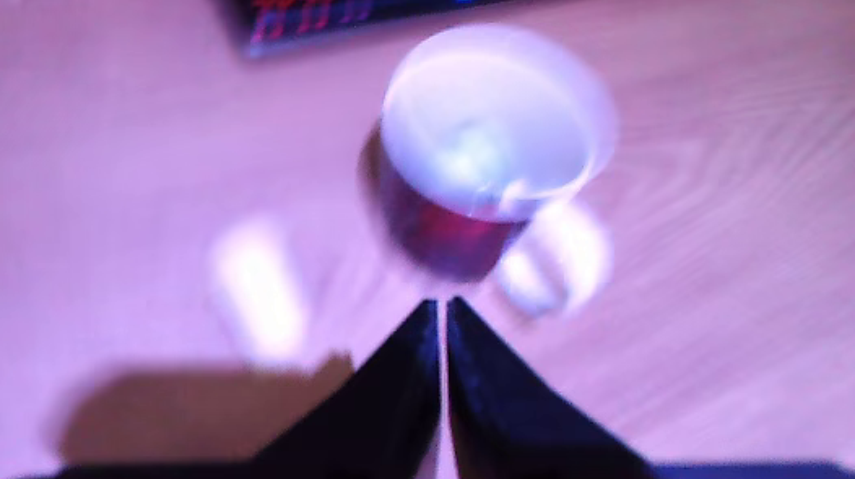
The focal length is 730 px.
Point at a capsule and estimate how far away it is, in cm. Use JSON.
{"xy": [260, 286], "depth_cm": 28.0}
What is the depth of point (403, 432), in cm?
8.3
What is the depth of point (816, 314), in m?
0.32
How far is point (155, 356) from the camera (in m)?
0.26
